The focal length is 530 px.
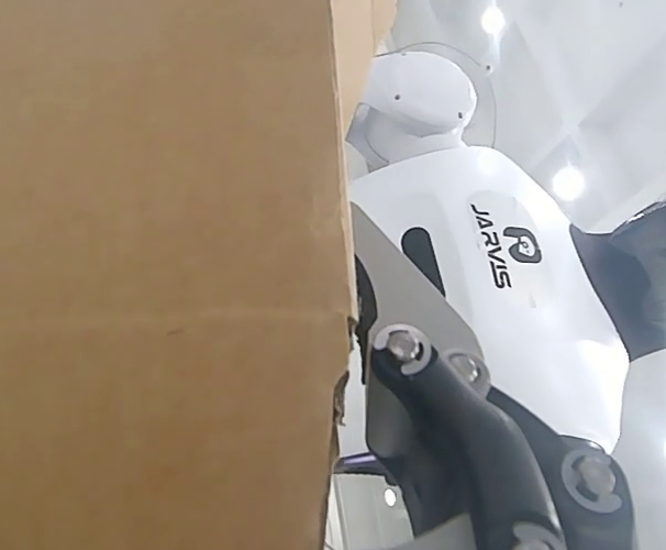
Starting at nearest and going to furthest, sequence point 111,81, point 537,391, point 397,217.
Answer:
point 111,81 < point 537,391 < point 397,217

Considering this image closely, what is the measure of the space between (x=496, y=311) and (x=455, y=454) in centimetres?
31.7

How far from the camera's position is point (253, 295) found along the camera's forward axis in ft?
0.217

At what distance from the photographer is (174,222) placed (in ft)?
0.229

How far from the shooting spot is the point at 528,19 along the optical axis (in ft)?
15.358

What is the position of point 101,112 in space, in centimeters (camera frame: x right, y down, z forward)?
(-3.5, -2.4, 7.7)

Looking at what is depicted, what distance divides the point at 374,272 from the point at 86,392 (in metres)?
0.057

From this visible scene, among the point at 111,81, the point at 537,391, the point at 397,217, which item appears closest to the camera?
the point at 111,81

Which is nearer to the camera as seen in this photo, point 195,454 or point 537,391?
point 195,454

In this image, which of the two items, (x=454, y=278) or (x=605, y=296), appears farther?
(x=605, y=296)

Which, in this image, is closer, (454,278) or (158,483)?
(158,483)

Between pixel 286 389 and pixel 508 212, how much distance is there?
38.7cm

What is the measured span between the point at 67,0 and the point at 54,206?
45 millimetres

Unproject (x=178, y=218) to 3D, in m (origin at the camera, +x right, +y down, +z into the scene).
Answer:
(-0.021, -0.008, 0.070)

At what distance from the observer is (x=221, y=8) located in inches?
3.56

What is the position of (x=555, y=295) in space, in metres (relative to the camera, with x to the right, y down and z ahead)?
(0.169, 0.016, 0.399)

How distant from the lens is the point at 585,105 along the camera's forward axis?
4.453m

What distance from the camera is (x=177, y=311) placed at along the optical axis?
6.4 cm

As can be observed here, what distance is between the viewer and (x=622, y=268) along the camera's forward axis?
502mm

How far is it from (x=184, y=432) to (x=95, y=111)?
4.9 cm

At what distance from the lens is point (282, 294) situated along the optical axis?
6.7 cm

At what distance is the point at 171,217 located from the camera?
7.0 centimetres

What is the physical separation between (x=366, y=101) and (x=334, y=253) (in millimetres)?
511
